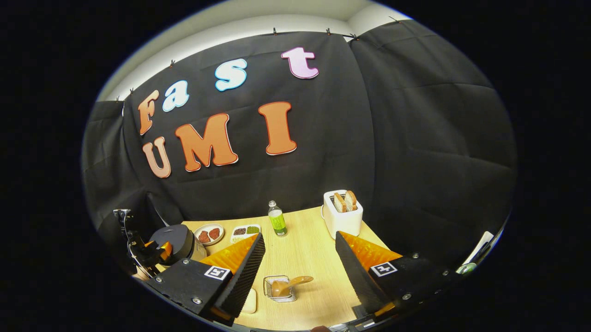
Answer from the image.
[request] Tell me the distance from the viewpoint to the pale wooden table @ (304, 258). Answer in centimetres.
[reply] 47.6 centimetres.
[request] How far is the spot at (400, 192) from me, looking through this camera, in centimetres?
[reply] Its depth is about 70.3 centimetres.
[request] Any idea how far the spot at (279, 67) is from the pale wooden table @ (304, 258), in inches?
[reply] My estimate is 41.3 inches.
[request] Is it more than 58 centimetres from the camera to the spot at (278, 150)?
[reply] Yep
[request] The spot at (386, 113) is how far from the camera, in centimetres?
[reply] 67.5 centimetres, roughly.
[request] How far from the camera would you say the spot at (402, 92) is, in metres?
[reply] Somewhere near 0.518 metres.
